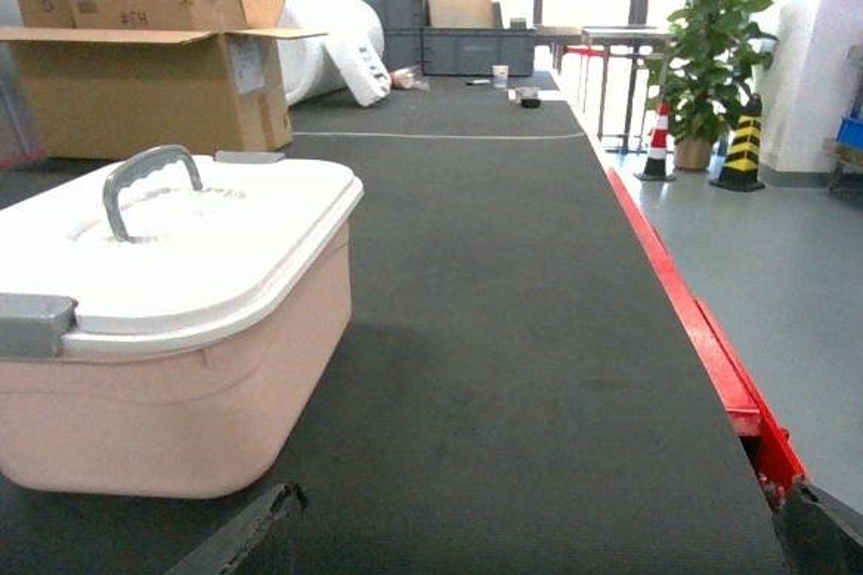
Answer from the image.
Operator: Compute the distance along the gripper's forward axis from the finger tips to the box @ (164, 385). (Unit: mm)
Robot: Roughly 199 millimeters
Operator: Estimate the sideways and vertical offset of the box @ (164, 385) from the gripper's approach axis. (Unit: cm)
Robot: Left 18.9 centimeters; down 10.3 centimeters
